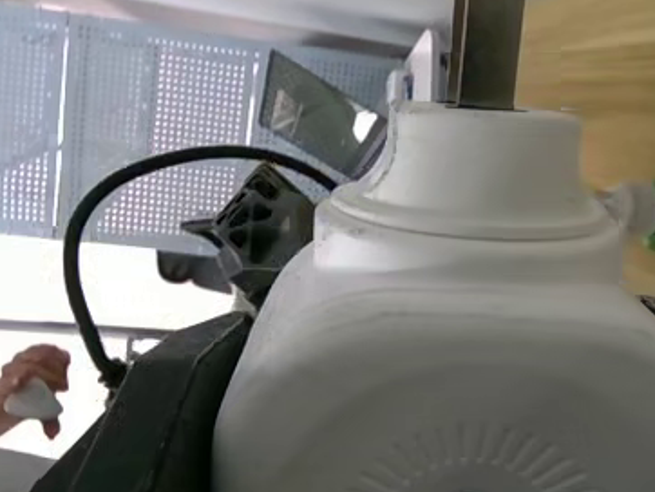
Camera distance of the spot at pixel x=567, y=438 in cm? Format: JSON
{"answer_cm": 6.9}

is the spot at pixel x=625, y=469 closer than 3.5 centimetres to the camera
Format: JSON
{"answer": false}

What distance separates the spot at pixel x=567, y=438 from the spot at pixel x=576, y=272 in cm? Format: JSON
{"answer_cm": 1.8}

Camera-to-spot at pixel x=317, y=440 range in cm? Format: JSON
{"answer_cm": 6.9}

